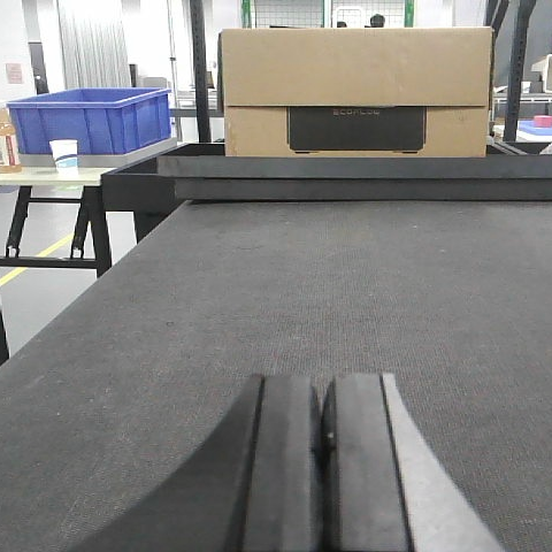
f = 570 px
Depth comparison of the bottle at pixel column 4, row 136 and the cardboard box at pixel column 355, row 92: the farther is the bottle.
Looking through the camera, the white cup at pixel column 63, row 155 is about 1.51 meters away.
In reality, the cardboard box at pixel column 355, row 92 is 0.21 meters wide.
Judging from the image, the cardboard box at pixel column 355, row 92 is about 0.46 meters long.
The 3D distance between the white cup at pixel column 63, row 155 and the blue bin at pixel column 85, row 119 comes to 0.13 meters.
